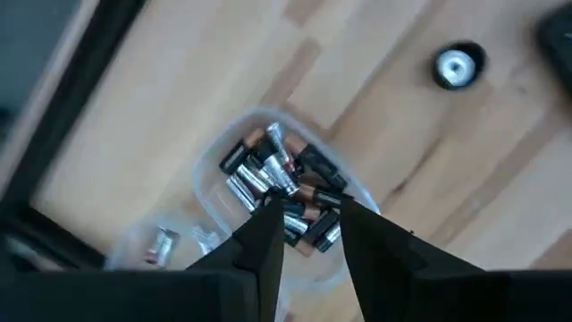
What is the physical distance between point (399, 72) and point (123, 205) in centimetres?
28.9

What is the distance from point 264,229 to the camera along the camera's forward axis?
77 mm

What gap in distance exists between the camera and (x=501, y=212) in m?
0.252

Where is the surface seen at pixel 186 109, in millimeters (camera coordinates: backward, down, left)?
(-262, -49, 92)

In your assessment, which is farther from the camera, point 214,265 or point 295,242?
point 295,242

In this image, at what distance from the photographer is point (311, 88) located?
0.248 metres

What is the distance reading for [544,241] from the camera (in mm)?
251

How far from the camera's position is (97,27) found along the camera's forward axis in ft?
0.839

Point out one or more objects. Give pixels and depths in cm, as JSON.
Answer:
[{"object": "battery tub", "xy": [268, 183], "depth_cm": 25.9}]

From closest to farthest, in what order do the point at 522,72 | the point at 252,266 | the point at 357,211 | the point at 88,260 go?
the point at 252,266 < the point at 357,211 < the point at 522,72 < the point at 88,260

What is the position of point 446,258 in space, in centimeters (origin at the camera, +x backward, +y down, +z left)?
(-6.3, 2.1, -3.5)

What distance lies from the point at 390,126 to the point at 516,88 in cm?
10.2

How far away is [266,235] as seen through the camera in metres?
0.074

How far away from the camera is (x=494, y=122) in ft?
0.774

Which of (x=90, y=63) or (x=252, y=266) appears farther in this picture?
(x=90, y=63)

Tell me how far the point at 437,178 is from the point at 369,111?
0.084 metres

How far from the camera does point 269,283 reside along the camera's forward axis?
6.9cm
